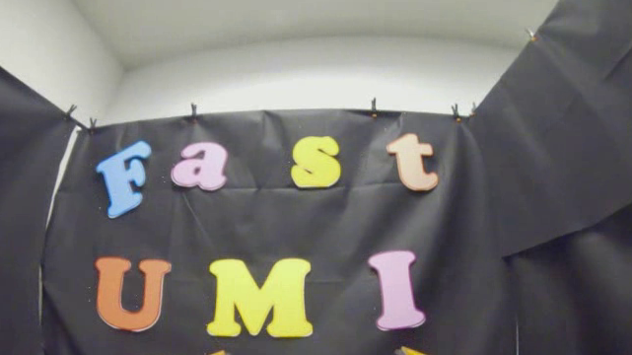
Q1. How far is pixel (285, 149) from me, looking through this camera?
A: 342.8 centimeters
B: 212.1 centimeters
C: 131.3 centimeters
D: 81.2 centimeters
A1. C: 131.3 centimeters

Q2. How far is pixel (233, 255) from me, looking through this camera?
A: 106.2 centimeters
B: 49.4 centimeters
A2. A: 106.2 centimeters

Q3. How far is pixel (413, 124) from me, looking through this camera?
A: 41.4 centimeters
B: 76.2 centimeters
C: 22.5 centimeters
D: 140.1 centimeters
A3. D: 140.1 centimeters

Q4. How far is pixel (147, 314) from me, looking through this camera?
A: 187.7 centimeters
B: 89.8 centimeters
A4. B: 89.8 centimeters

